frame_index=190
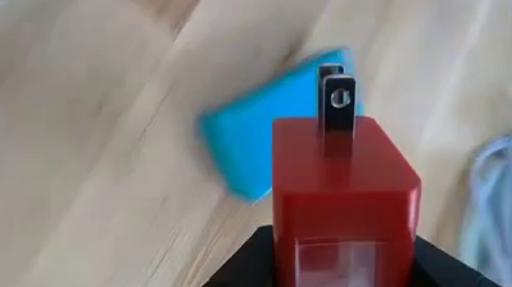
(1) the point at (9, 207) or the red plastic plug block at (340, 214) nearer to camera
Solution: The red plastic plug block at (340, 214)
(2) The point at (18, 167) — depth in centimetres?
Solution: 12 centimeters
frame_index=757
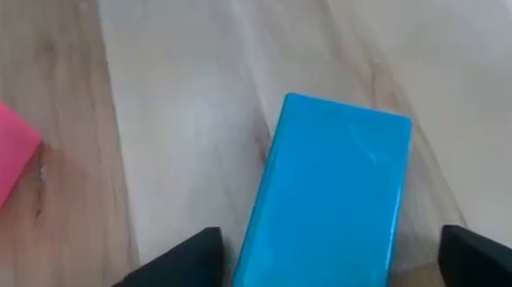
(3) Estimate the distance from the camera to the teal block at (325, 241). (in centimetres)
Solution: 9 centimeters
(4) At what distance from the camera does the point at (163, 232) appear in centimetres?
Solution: 11 centimeters
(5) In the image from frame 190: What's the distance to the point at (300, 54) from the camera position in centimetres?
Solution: 18 centimeters
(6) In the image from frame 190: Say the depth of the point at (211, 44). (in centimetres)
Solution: 15 centimeters
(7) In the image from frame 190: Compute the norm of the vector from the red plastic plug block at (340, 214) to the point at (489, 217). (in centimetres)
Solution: 21 centimeters
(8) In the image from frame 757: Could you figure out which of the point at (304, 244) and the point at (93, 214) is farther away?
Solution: The point at (93, 214)
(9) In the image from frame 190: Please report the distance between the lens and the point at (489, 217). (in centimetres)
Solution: 23 centimeters
